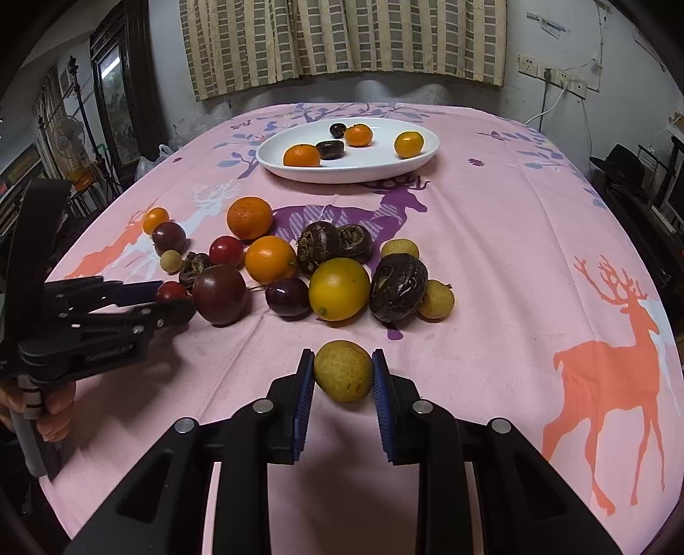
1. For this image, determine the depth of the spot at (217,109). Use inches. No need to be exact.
42
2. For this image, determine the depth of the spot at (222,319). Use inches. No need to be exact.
6
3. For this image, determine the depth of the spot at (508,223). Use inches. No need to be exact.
9
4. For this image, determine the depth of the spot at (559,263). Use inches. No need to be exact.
7
